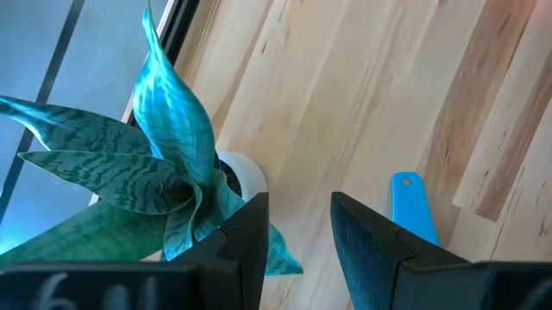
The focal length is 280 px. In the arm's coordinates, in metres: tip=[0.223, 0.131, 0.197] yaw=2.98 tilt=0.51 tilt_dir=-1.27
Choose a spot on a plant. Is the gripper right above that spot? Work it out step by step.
Plant: at (167, 201)
Spot straight below the gripper: (332, 193)
Gap right in the picture ≈ -0.117 m
Gap up in the picture ≈ -0.003 m
Picture right, in the arm's axes = (cos(yaw), sin(yaw)) = (cos(2.98), sin(2.98)) = (-0.987, 0.161)
Picture up, in the arm's axes = (-sin(yaw), cos(yaw)) = (-0.161, -0.987)
Move = gap right × picture right + gap up × picture up = -0.117 × (-0.987, 0.161) + (-0.003) × (-0.161, -0.987) = (0.116, -0.016) m
Goal = tip + move = (0.223, 0.131) + (0.116, -0.016) = (0.339, 0.115) m
Distance to move = √(0.116² + (-0.016)²) = 0.117 m
Lined up (within 0.02 m)? 0.117 ≥ 0.02, so no
